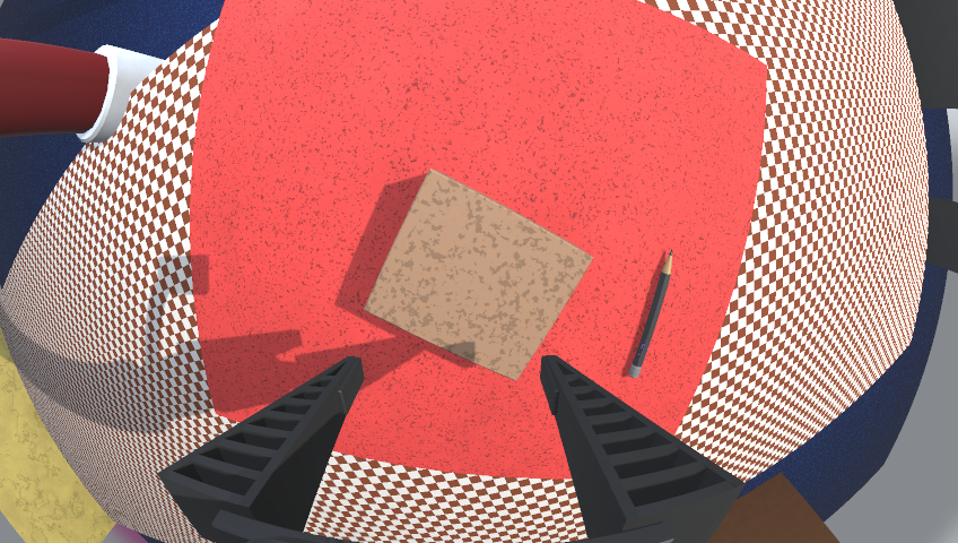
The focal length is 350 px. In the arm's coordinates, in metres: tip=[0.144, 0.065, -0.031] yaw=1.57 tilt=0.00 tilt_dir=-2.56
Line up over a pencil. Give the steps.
Pencil: pixel (652, 318)
Spot straight below the gripper: (454, 332)
Error right in the image ≈ 0.128 m
Error up in the image ≈ -0.009 m (measured in the arm's xy plane; from this camera angle, the point appears above the landing spot)
Image right, in the arm's axes = (cos(yaw), sin(yaw)) = (cos(1.57), sin(1.57)) = (0.001, 1.000)
Image up, in the arm's axes = (-sin(yaw), cos(yaw)) = (-1.000, 0.001)
Move = error right * image right + error up * image up = 0.128 * (0.001, 1.000) + (-0.009) * (-1.000, 0.001) = (0.009, 0.128) m
Goal = tip + move = (0.144, 0.065) + (0.009, 0.128) = (0.153, 0.193) m
Distance to move = sqrt(0.009^2 + 0.128^2) = 0.128 m
Lined up already (within 0.02 m)? 0.128 >= 0.02, so no
